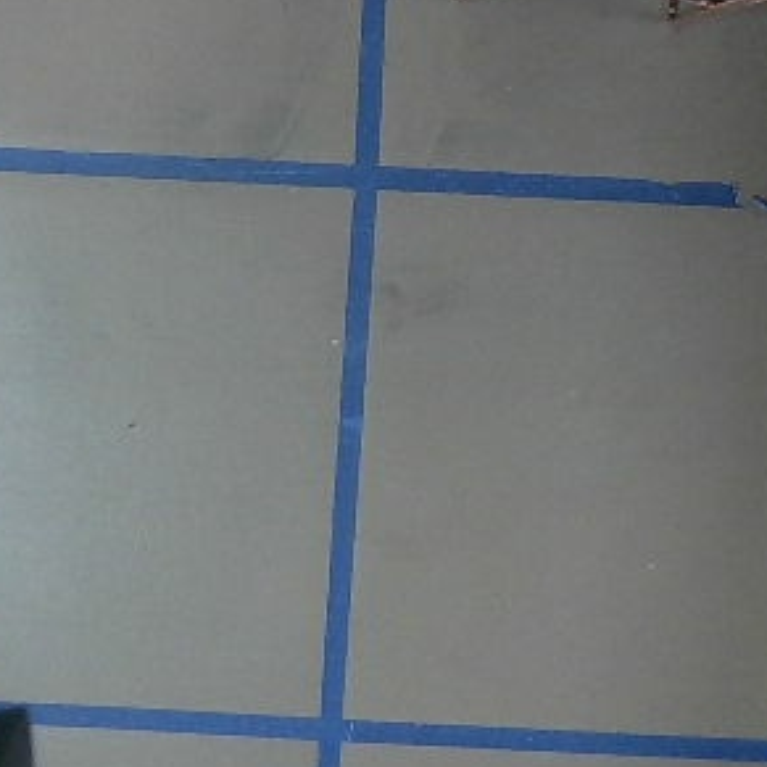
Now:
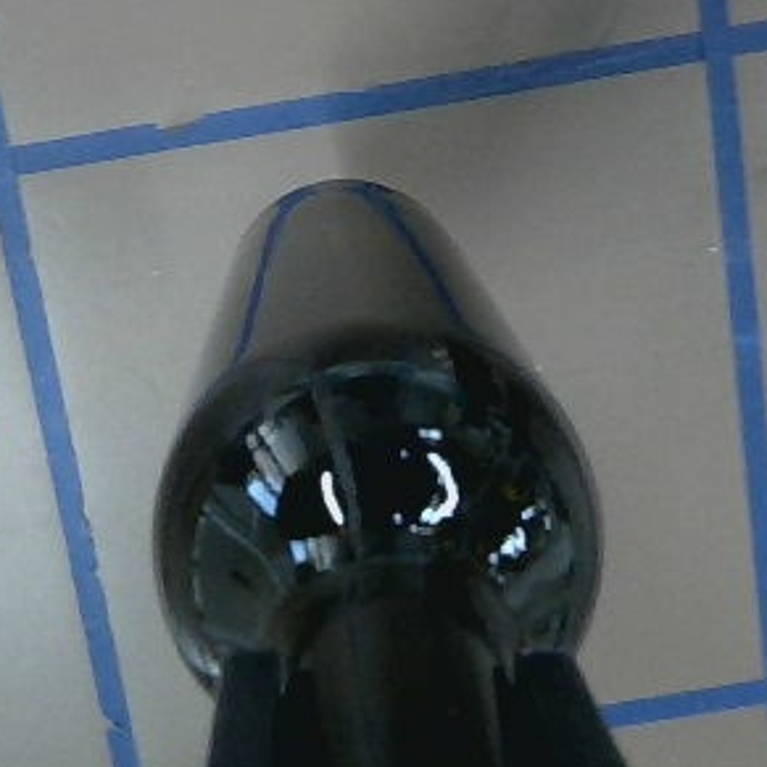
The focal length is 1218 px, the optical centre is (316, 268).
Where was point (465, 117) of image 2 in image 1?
[154, 191]
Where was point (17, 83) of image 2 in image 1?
out of view
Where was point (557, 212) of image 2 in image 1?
[214, 284]
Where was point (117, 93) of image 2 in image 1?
out of view
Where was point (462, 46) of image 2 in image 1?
[162, 135]
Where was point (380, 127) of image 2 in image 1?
[85, 185]
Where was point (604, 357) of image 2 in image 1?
[232, 411]
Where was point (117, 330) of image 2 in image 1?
out of view
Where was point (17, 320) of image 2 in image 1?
out of view
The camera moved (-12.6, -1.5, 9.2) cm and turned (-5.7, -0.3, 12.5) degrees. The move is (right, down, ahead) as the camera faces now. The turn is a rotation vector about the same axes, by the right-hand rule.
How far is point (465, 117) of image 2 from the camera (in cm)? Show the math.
Same point in image 1: (154, 191)
Lens distortion: small
With the camera's turn undone = (154, 191) rotated by (5.7, 0.3, -12.5) degrees = (133, 106)
Shift in x = 133 - 465 = -332 px
Pixels from centre = 133 - 316 = -183 px
Depth = (focal length × move right - pixels from centre × move ahead) / shift = (1218 × (-12.6) - (-183) × 9.2) / (-332) = (-15346.8 - (-1683.6)) / (-332) = -13663.2 / (-332) = 41.2 cm
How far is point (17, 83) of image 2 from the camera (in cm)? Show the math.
Same point in image 1: out of view, so can't triangulate
Estimated depth ≈ 40.4 cm
